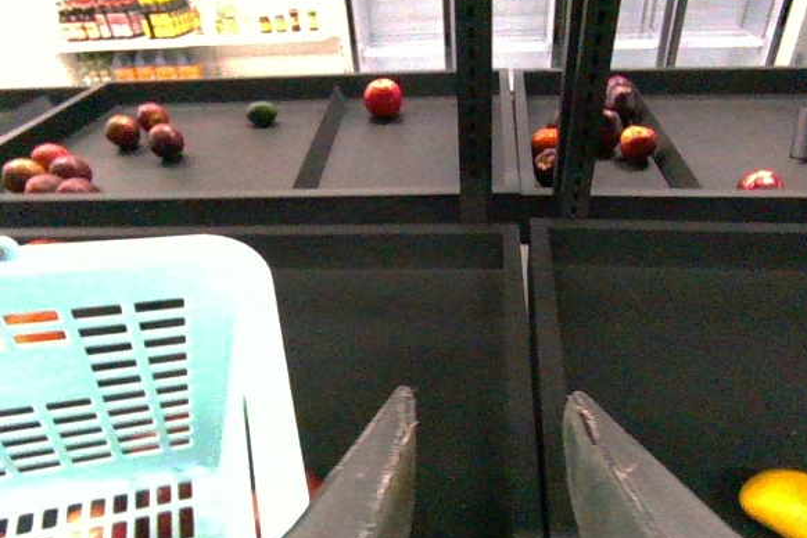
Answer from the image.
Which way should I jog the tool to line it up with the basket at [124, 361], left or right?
left
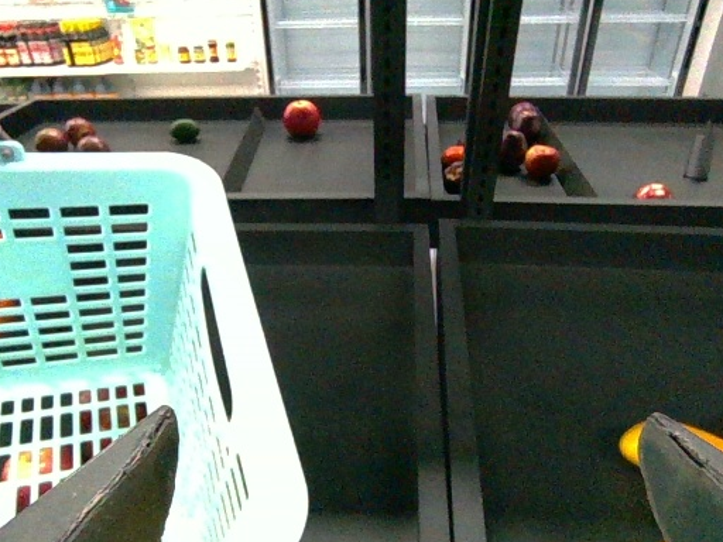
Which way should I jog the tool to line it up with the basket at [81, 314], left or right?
left
